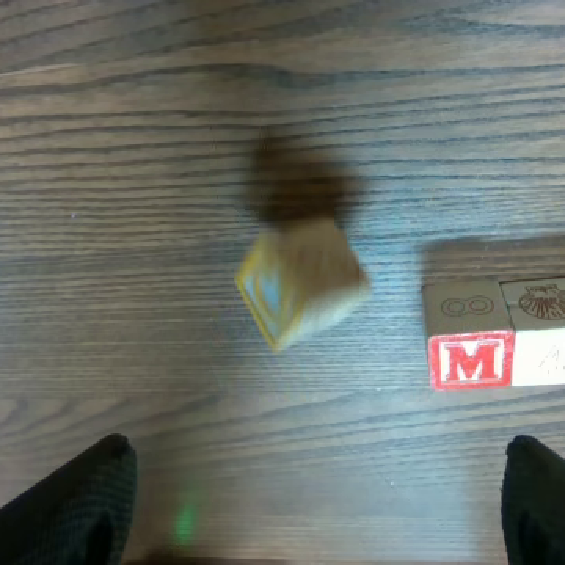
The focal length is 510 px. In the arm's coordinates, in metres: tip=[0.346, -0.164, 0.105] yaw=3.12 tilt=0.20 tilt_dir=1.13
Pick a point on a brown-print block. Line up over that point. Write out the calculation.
Brown-print block: pixel (553, 328)
Spot straight below the gripper: (334, 194)
Gap right in the picture ≈ 0.080 m
Gap up in the picture ≈ -0.033 m
Picture right, in the arm's axes = (cos(yaw), sin(yaw)) = (cos(3.12), sin(3.12)) = (-1.000, 0.022)
Picture up, in the arm's axes = (-sin(yaw), cos(yaw)) = (-0.022, -1.000)
Move = gap right × picture right + gap up × picture up = 0.080 × (-1.000, 0.022) + (-0.033) × (-0.022, -1.000) = (-0.079, 0.035) m
Target = tip + move = (0.346, -0.164) + (-0.079, 0.035) = (0.267, -0.129) m
Length of the move = √((-0.079)² + 0.035²) = 0.086 m
Already lined up (within 0.02 m)? 0.086 ≥ 0.02, so no
